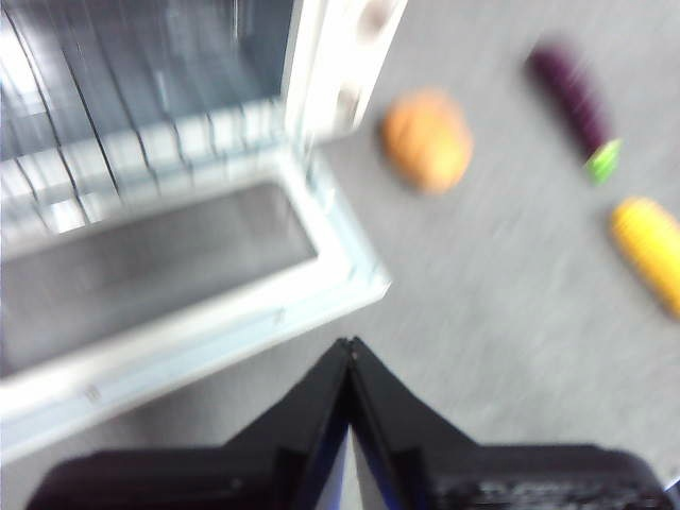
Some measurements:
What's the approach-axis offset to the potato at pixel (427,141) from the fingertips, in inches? 12.7
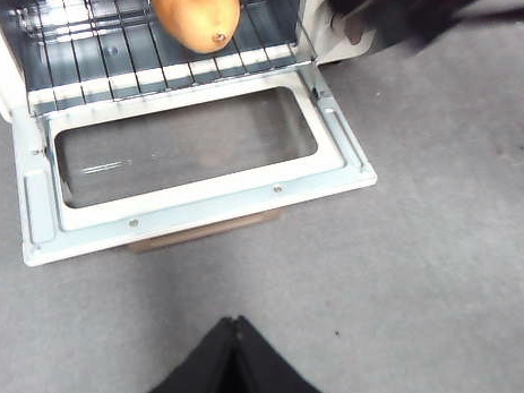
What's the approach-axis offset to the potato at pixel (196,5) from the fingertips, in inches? 13.4
